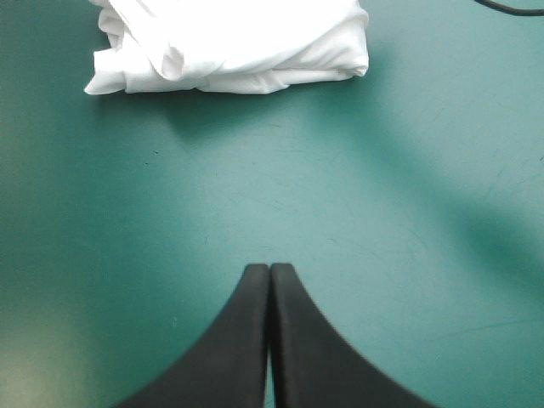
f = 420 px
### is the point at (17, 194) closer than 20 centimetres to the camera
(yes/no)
no

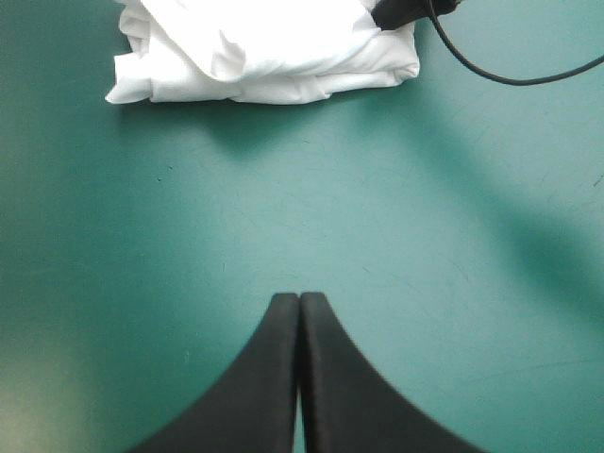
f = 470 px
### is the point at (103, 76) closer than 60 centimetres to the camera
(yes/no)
yes

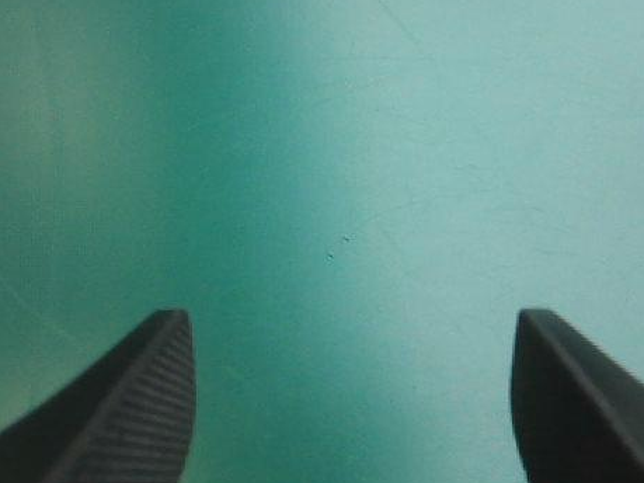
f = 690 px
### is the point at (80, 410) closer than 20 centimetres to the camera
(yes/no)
yes

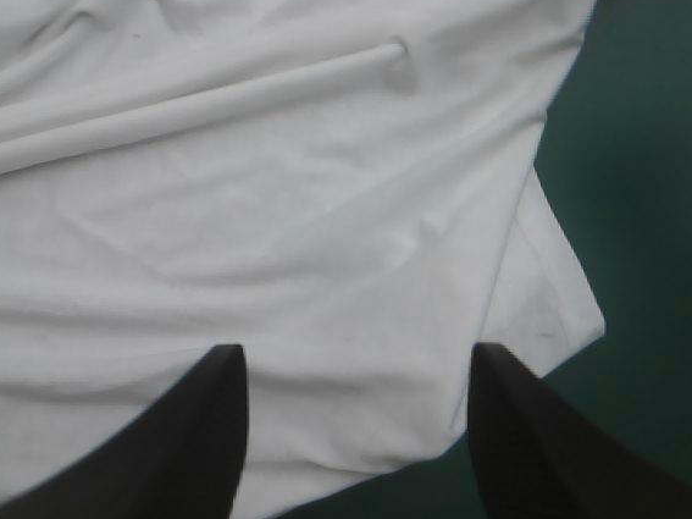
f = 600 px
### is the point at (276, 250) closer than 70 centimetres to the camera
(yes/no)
yes

